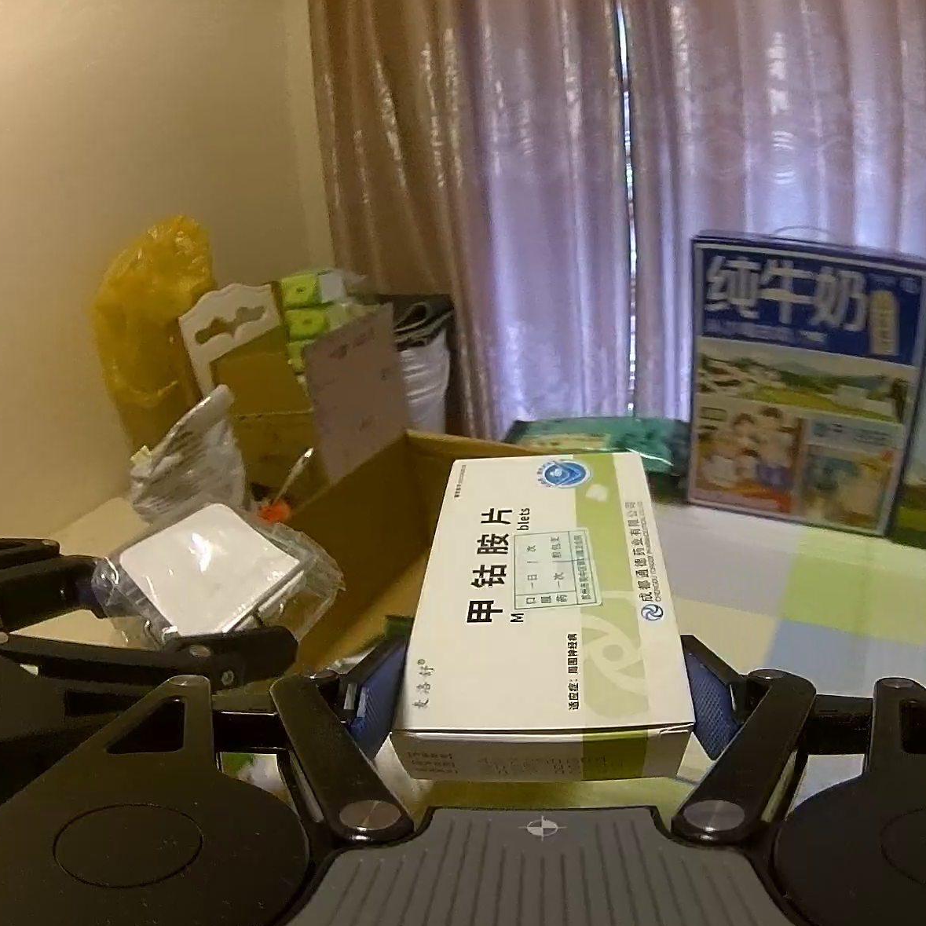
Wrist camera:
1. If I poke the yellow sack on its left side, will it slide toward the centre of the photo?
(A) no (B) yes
(B)
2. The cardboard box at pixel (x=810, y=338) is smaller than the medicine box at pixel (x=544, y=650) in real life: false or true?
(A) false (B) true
(A)
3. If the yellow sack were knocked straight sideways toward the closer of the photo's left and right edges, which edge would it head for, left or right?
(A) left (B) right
(A)
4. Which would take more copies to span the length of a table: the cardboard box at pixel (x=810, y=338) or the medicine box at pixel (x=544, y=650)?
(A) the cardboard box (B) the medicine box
(B)
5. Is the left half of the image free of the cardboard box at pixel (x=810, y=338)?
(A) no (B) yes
(B)
